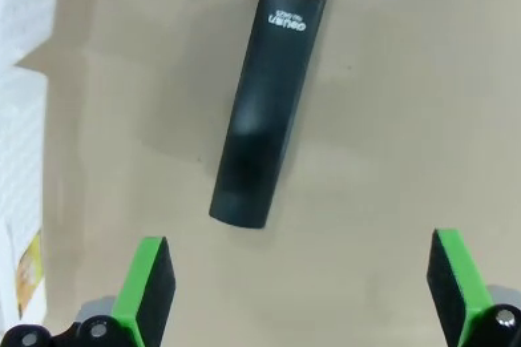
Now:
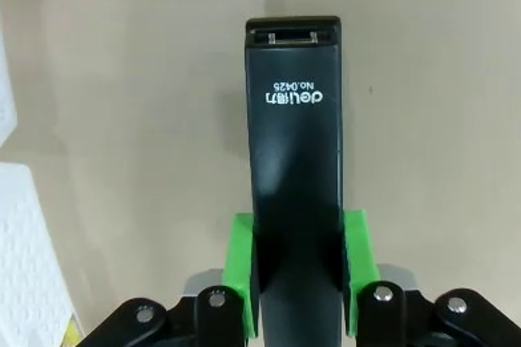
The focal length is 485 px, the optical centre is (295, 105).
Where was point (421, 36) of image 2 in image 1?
[398, 40]
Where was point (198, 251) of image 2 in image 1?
[173, 186]
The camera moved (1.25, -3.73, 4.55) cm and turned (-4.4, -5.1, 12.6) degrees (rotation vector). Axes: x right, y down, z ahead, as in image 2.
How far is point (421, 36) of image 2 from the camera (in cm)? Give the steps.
Same point in image 1: (398, 40)
Lens distortion: small
Corrected for the turn = (398, 40) rotated by (4.4, 5.1, -12.6) degrees = (424, -27)
Parallax in y = -27 − 36 = -63 px
Pixels from centre = -27 − 105 = -132 px
Depth = (focal length × move down − pixels from centre × move ahead) ÷ parallax = (485 × (-3.73) − (-132) × 4.55) ÷ (-63) = (-1809.05 − (-600.6)) ÷ (-63) = -1208.45 ÷ (-63) = 19.2 cm
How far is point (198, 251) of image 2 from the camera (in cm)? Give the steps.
Same point in image 1: (173, 186)
Lens distortion: too large to triangulate
Depth by eye ≈ 23.8 cm
